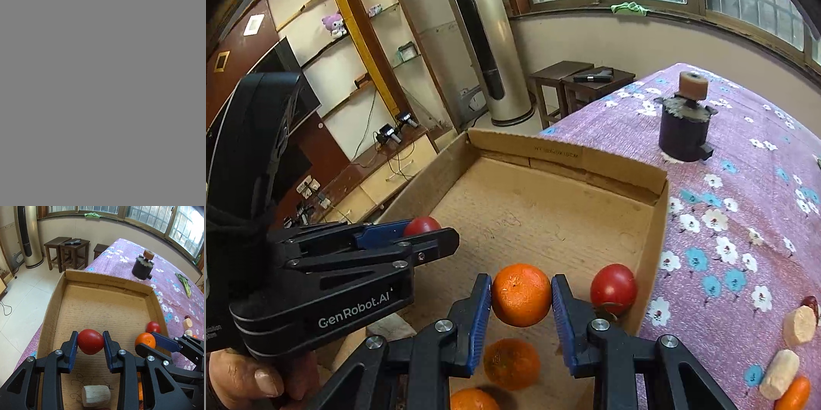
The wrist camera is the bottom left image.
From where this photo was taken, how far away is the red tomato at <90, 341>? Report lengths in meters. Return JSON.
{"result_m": 0.098}
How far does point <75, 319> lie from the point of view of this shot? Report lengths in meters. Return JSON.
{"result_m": 0.156}
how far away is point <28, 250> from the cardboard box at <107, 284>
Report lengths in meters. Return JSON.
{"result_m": 1.679}
